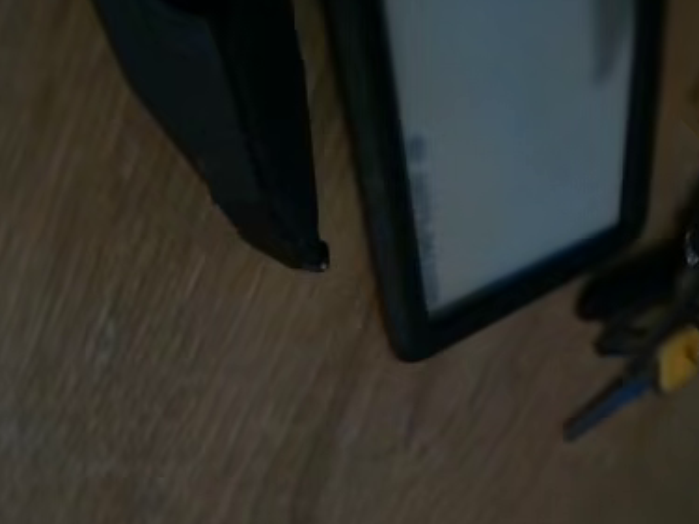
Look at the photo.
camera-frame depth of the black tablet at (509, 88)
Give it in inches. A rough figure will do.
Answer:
5 in
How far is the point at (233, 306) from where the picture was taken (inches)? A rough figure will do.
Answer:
5 in
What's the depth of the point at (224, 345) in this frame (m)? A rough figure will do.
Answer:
0.12 m
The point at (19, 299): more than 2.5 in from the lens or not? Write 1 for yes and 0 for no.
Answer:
1
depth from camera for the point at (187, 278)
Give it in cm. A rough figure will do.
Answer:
12 cm
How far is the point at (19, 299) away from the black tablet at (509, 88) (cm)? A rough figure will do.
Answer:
8 cm
